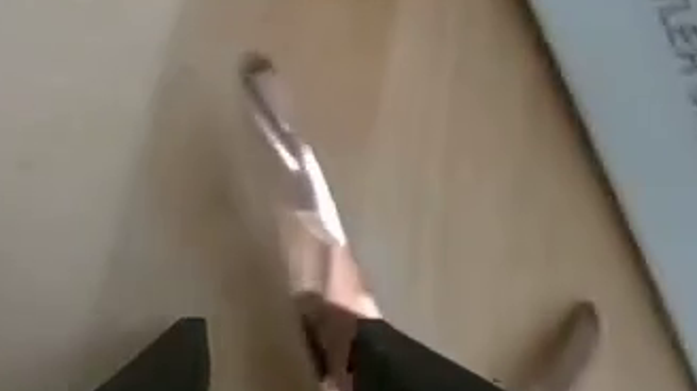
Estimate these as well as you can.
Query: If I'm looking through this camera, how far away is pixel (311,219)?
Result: Pixel (311,219) lies at roughly 0.126 m from the camera.
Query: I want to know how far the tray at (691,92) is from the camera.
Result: The depth at the tray at (691,92) is 0.163 m.
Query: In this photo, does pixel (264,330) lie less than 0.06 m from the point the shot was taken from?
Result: no
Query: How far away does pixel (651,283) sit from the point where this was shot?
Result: Pixel (651,283) sits 0.208 m from the camera.
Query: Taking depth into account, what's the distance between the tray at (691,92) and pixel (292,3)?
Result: The direct distance between the tray at (691,92) and pixel (292,3) works out to 0.090 m.
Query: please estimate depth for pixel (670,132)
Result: From the lens, pixel (670,132) is about 0.172 m away.
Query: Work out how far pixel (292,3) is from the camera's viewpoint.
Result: The camera is separated from pixel (292,3) by 0.131 m.
